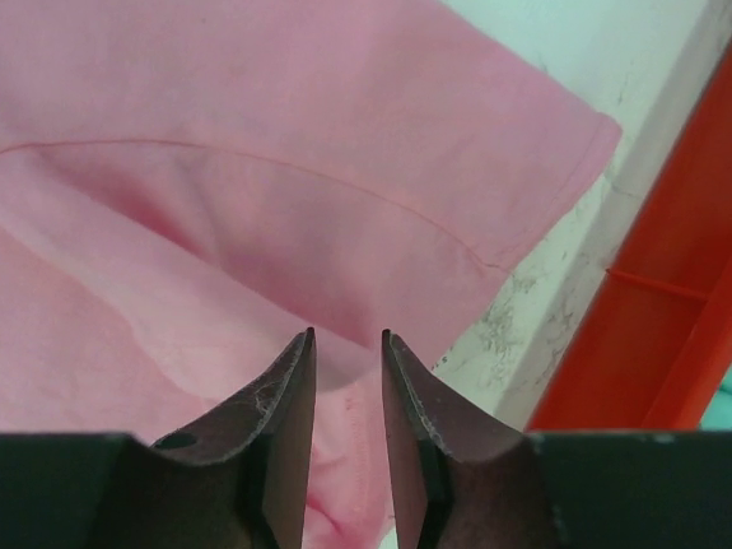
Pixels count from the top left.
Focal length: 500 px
The distance between the camera and point (x=225, y=235) comes out to 18 centimetres.
Checking point (x=117, y=424) against point (x=462, y=427), the one with less depth is point (x=462, y=427).
In the comparison between point (x=256, y=133) and point (x=635, y=171), the closer to the camera is point (x=256, y=133).
Of point (x=261, y=115) and point (x=503, y=91), the more distant from the viewpoint is point (x=503, y=91).
